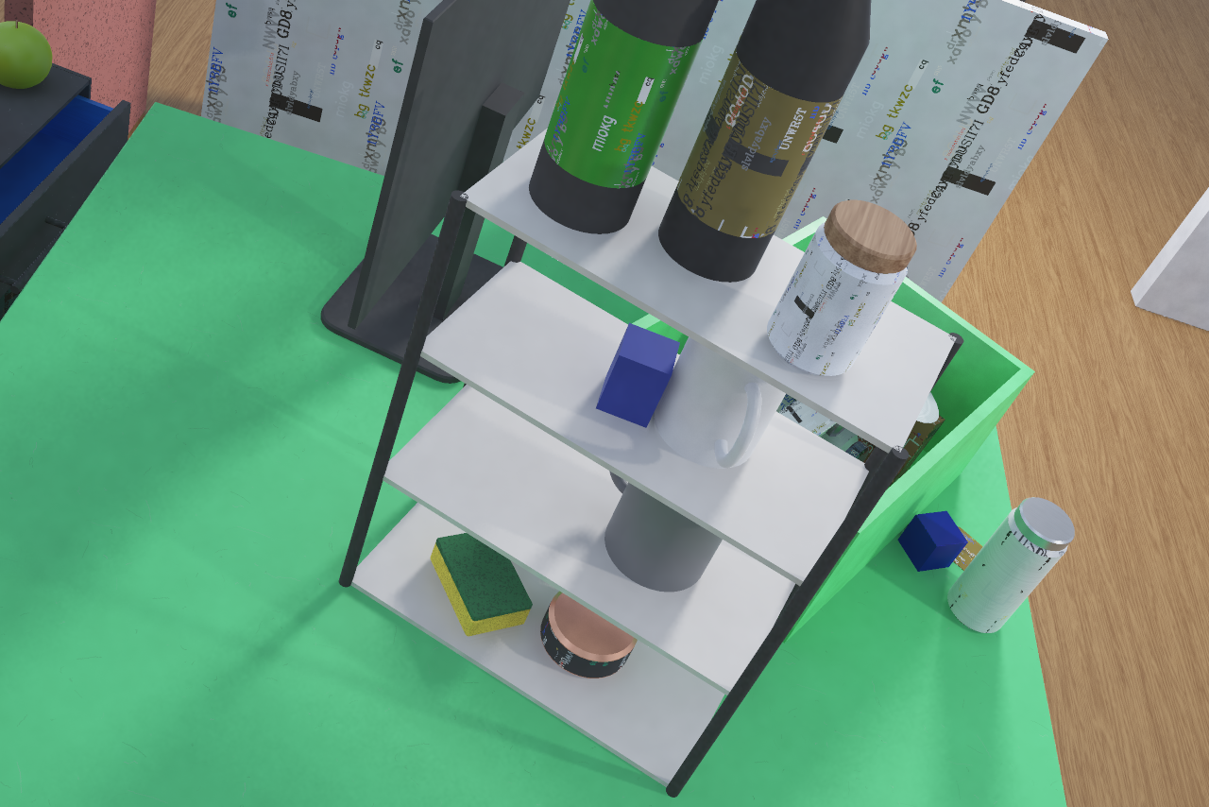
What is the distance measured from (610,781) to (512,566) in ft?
0.69

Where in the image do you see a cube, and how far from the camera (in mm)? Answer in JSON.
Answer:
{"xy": [932, 540], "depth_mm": 1410}

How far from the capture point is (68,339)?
1.29 m

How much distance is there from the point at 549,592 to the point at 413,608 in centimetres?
13.3

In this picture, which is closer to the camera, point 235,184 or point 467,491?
point 467,491

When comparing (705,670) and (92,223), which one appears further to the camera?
(92,223)

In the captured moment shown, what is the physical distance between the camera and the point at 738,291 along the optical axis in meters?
0.93

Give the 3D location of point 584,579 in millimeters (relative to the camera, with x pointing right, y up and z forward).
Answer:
(-16, -143, 1081)

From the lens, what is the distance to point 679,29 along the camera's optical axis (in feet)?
2.70

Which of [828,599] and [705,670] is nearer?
[705,670]

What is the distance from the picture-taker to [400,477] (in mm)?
1097

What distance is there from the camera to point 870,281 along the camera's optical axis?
2.719 ft

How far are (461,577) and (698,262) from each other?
414 millimetres

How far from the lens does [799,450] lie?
3.463 ft

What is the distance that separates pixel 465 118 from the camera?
125.0 centimetres

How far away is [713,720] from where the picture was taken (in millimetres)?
1066

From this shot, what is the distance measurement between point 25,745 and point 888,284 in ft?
2.33

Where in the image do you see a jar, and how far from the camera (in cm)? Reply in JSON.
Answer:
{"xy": [841, 287], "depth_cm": 83.5}

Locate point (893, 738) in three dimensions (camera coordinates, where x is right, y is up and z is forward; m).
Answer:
(0.274, -0.316, 1.260)
